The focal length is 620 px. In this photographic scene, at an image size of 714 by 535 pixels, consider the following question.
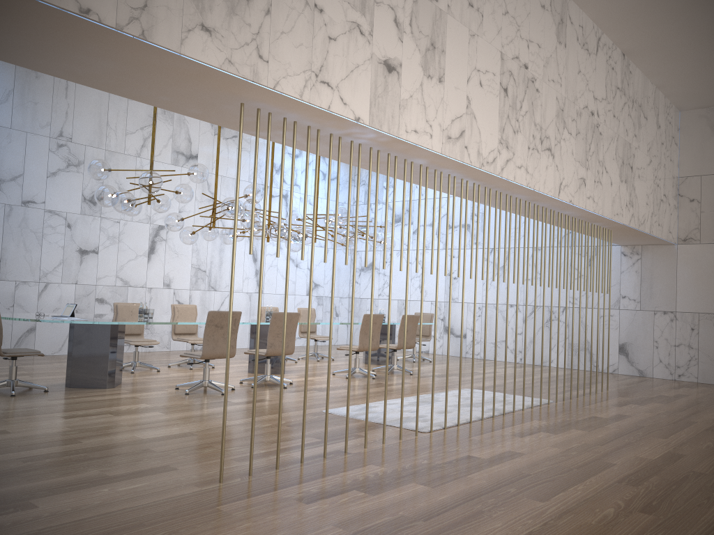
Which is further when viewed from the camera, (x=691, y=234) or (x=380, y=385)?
(x=691, y=234)

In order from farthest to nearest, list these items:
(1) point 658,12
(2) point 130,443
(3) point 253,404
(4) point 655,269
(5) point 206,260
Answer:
1. (5) point 206,260
2. (4) point 655,269
3. (1) point 658,12
4. (2) point 130,443
5. (3) point 253,404

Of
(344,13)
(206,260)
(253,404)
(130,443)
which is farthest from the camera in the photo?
(206,260)

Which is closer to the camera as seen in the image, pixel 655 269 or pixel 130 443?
pixel 130 443

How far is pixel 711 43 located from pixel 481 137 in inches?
198

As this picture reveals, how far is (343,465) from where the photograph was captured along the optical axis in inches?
175

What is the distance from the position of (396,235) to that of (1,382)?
408 inches

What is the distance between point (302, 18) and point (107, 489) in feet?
10.5

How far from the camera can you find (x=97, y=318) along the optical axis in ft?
24.1

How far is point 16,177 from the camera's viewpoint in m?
10.2

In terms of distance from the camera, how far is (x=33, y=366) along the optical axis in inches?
361

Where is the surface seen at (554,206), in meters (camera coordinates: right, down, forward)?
(2.51, -0.78, 7.86)

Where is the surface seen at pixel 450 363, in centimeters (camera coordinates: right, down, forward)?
(190, 195, 1259)

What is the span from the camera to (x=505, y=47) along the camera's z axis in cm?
627

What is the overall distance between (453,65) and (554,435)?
11.7 feet

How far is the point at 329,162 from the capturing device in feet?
15.4

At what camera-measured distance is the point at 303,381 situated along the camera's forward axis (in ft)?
29.0

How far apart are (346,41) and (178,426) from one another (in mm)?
3557

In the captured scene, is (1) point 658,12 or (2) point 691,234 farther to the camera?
(2) point 691,234

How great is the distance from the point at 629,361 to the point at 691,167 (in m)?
3.78

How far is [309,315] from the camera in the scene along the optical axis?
452cm

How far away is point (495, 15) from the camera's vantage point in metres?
6.11

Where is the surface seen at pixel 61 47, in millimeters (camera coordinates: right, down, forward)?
(-1615, -1203, 3382)
